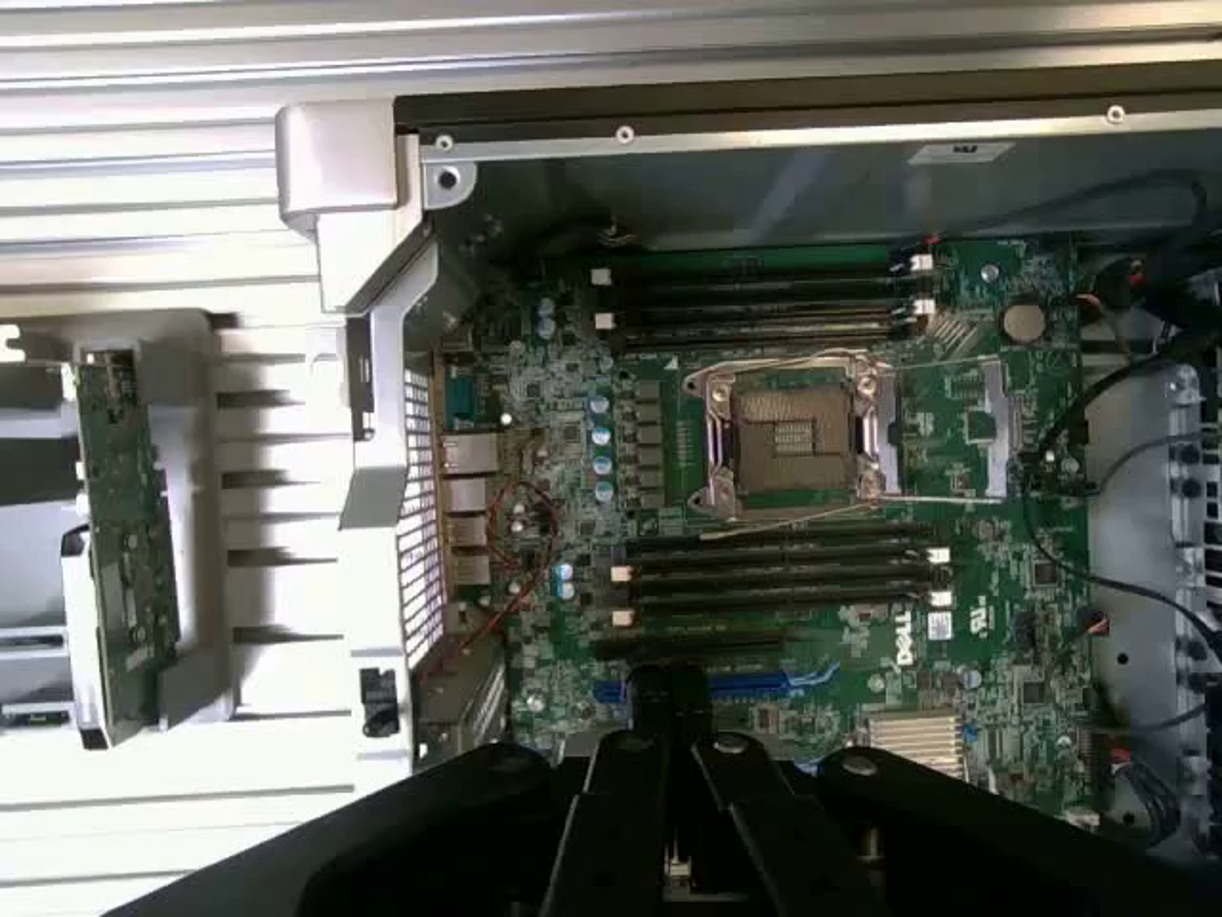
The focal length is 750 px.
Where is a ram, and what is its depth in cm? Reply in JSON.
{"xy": [125, 518], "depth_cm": 31.7}
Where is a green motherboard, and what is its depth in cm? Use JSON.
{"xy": [575, 480], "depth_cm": 35.9}
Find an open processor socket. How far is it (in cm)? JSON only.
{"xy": [793, 440], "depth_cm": 35.7}
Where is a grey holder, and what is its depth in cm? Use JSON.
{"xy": [195, 665], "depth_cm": 36.1}
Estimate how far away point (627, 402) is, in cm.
35.8
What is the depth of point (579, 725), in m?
0.363
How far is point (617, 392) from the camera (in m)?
0.358
